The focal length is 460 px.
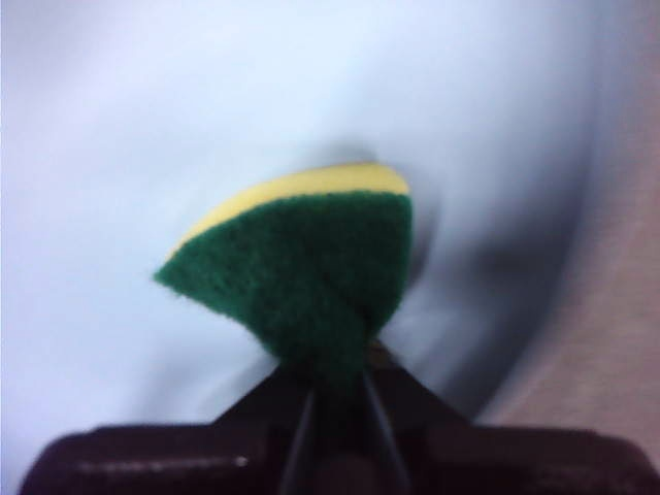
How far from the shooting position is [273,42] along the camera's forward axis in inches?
5.49

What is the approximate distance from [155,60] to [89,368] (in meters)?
0.104

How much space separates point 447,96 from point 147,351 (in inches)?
5.26

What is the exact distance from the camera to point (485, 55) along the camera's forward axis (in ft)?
0.487

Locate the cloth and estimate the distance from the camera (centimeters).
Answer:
(304, 259), 13.4 centimeters

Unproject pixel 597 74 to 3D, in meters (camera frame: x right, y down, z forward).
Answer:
(0.087, -0.058, 0.157)

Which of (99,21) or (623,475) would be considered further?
(99,21)

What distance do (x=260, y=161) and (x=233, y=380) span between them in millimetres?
81

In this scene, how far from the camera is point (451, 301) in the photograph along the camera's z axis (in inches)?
7.39

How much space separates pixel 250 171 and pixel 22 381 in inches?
4.05

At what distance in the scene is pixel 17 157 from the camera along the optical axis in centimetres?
14.0

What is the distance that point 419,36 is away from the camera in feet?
0.474

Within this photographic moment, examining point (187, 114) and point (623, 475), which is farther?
point (187, 114)

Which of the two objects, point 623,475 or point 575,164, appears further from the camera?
point 575,164

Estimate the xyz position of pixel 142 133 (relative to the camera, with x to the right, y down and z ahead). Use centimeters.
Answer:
(-6.1, -3.5, 14.5)

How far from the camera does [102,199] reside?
0.491 ft

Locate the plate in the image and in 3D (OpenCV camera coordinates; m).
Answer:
[156, 125], at (-0.056, -0.037, 0.144)

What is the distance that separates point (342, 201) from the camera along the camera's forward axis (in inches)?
5.87

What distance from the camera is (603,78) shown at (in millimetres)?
166
